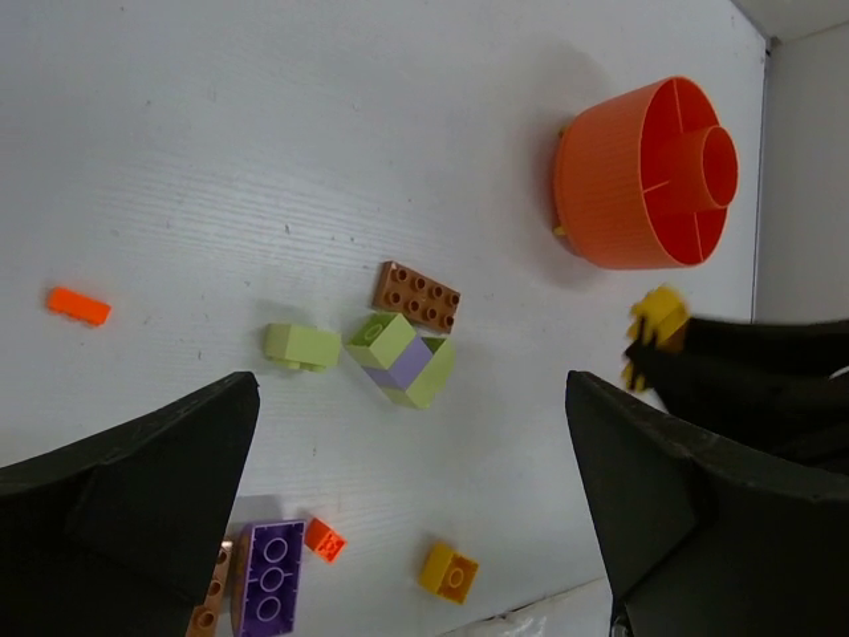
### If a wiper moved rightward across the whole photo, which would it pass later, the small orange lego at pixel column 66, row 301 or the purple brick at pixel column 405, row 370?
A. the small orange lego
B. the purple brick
B. the purple brick

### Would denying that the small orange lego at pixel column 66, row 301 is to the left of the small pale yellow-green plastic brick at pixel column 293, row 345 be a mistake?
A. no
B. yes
B. yes

